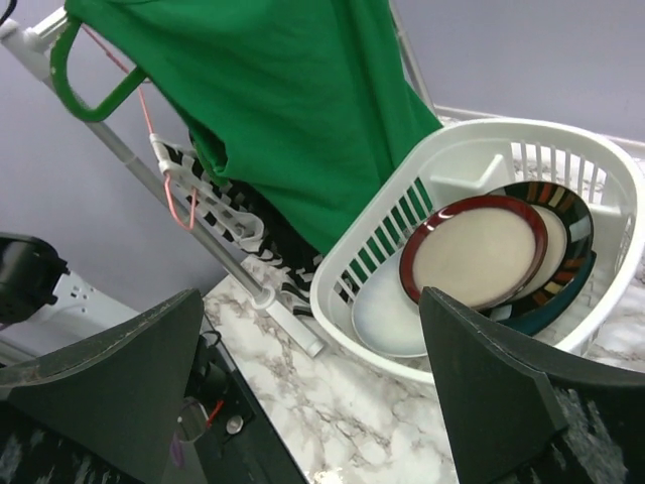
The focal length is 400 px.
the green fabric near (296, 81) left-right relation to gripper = Left
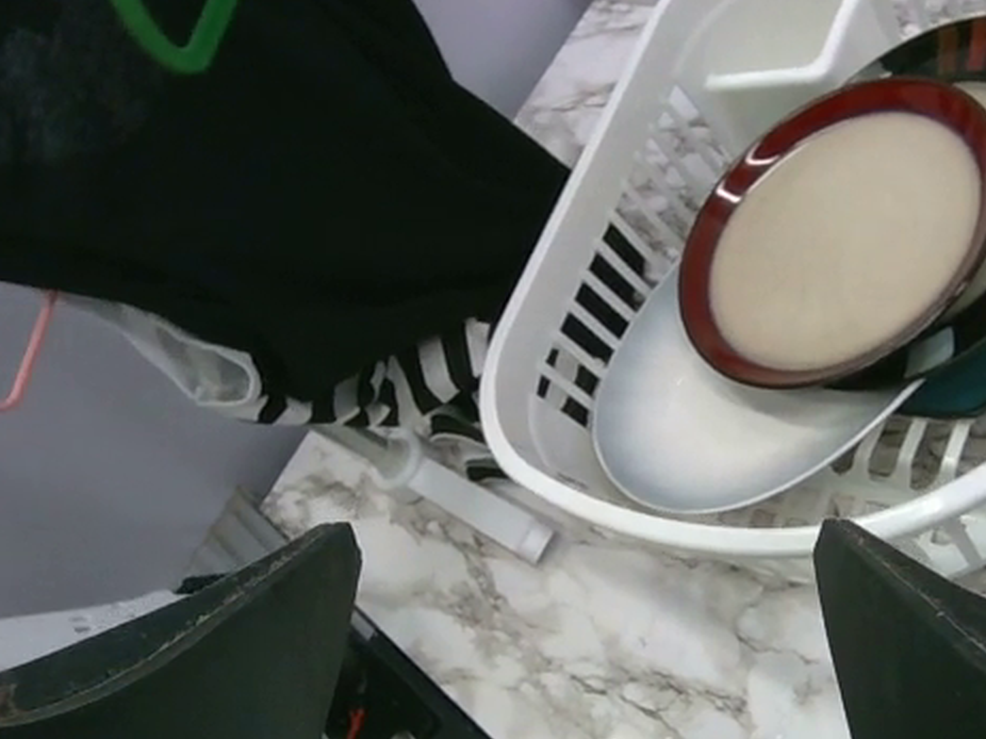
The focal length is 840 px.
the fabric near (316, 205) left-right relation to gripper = Left
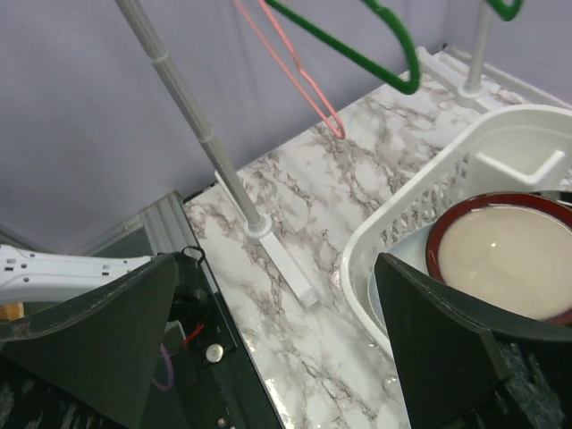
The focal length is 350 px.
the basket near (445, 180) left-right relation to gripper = Right
